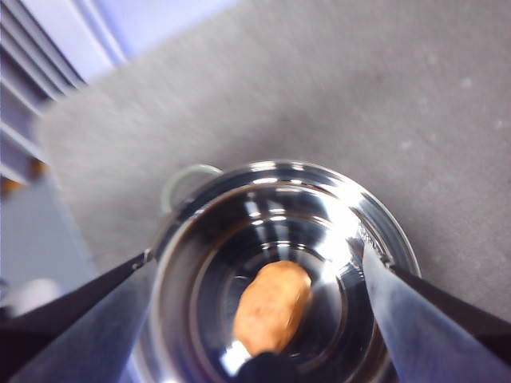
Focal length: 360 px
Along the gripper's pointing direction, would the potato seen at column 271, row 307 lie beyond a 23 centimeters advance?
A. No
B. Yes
A
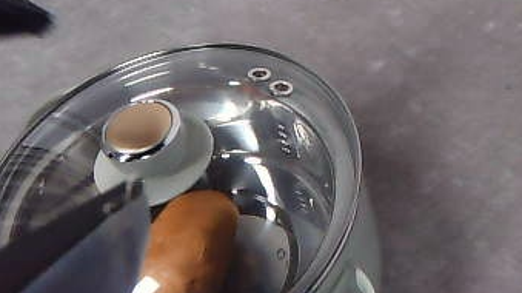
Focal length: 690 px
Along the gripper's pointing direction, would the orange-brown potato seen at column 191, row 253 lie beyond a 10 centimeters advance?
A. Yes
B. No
A
